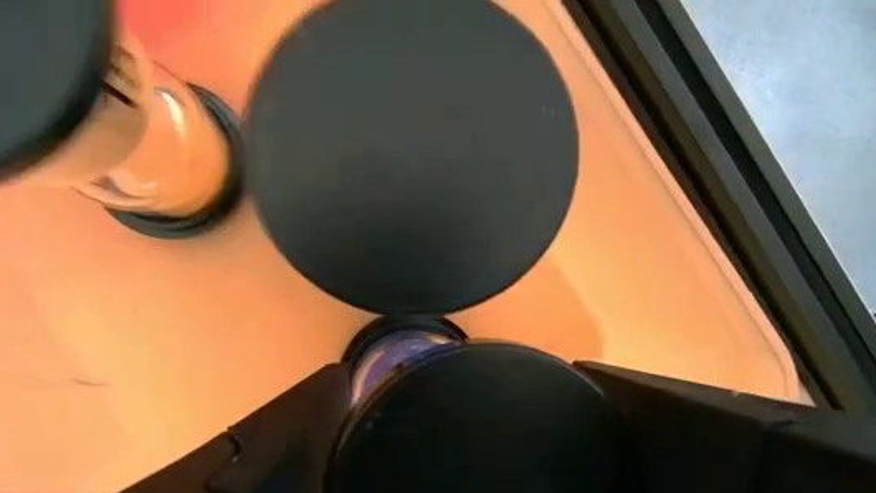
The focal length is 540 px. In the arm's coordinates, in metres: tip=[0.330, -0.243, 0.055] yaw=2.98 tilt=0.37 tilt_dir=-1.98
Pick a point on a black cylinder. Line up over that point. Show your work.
Black cylinder: at (478, 472)
Going straight down, the gripper lands at: (467, 388)
Error right in the picture ≈ -0.004 m
Error up in the picture ≈ -0.008 m
Picture right, in the arm's axes = (cos(yaw), sin(yaw)) = (cos(2.98), sin(2.98)) = (-0.987, 0.161)
Picture up, in the arm's axes = (-sin(yaw), cos(yaw)) = (-0.161, -0.987)
Move = error right × picture right + error up × picture up = -0.004 × (-0.987, 0.161) + (-0.008) × (-0.161, -0.987) = (0.005, 0.007) m
Target = tip + move = (0.330, -0.243) + (0.005, 0.007) = (0.335, -0.236) m
Distance to move = √(0.005² + 0.007²) = 0.009 m
Lined up to begin with (within 0.02 m)? 0.009 < 0.02, so yes
